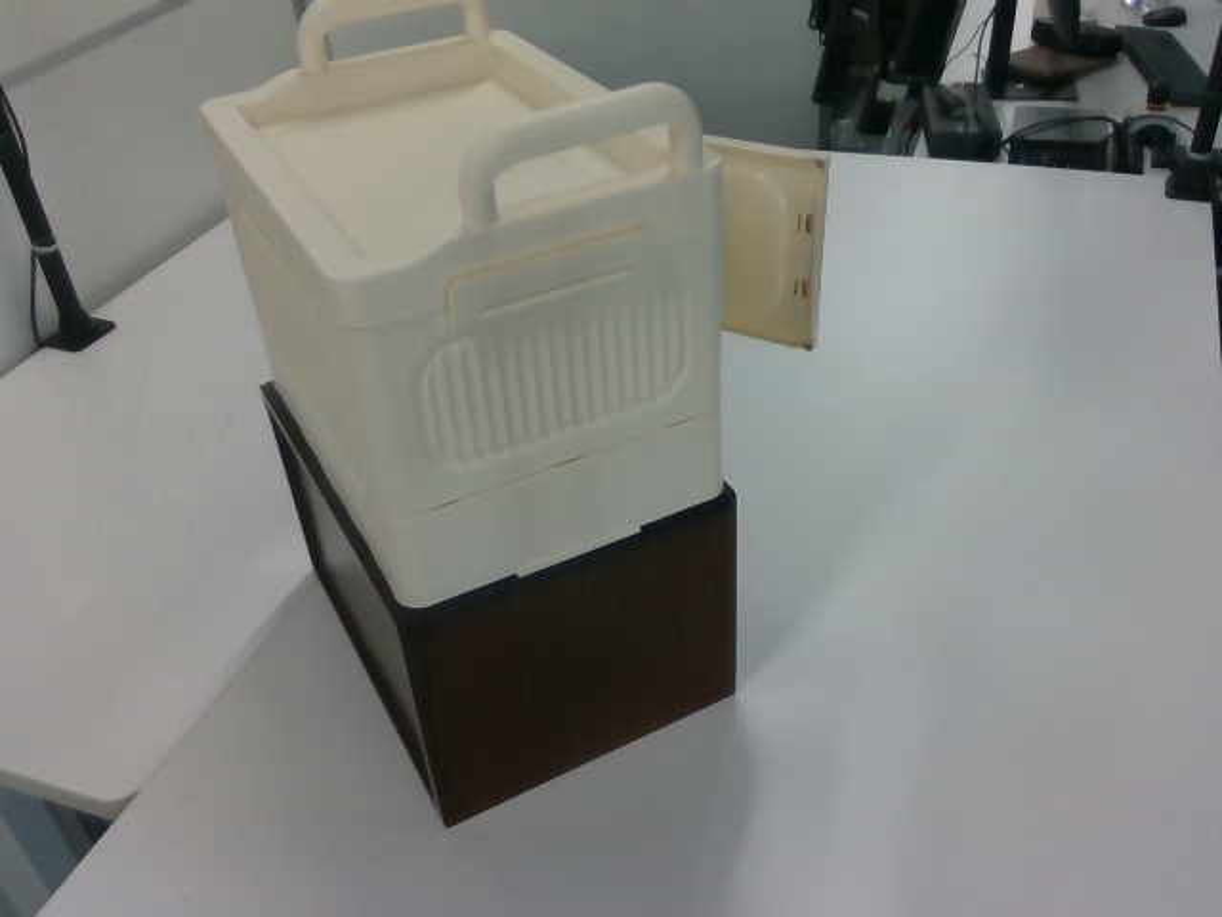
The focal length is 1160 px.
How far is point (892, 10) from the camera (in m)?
0.759
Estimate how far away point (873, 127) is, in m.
0.784
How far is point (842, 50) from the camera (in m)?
0.834
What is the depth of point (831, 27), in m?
0.821
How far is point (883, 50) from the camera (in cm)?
76.3
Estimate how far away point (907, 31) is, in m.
0.736
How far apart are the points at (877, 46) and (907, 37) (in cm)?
3.5
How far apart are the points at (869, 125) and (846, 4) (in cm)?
8.7
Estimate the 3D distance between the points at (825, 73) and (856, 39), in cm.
3.1
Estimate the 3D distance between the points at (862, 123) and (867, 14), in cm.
7.1
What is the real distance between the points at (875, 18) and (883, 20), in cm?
0.6
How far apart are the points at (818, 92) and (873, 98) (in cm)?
7.5
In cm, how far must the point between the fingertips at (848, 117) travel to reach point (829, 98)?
3.4
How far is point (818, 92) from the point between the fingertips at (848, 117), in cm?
3.6
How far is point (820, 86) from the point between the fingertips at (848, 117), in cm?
3.7
